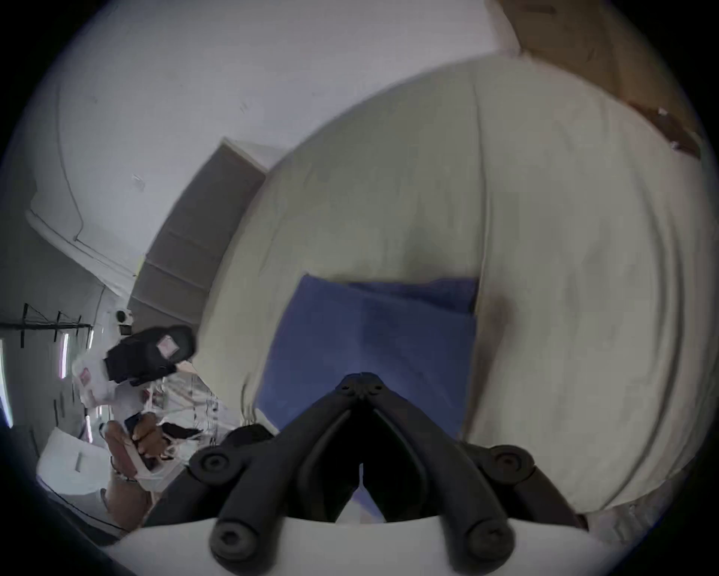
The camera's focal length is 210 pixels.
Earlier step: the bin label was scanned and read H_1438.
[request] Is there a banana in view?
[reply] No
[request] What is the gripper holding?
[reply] Nothing visible
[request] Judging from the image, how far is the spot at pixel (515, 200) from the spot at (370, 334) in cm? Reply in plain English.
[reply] I get 21 cm.
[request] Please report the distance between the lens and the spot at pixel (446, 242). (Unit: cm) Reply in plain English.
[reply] Depth: 22 cm.
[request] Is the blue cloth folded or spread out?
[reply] Folded
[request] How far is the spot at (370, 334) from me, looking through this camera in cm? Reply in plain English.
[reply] About 18 cm from the camera.
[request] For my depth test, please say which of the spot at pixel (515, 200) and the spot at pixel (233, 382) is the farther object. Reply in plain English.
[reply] Farther: the spot at pixel (233, 382)
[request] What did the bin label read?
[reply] H_1438
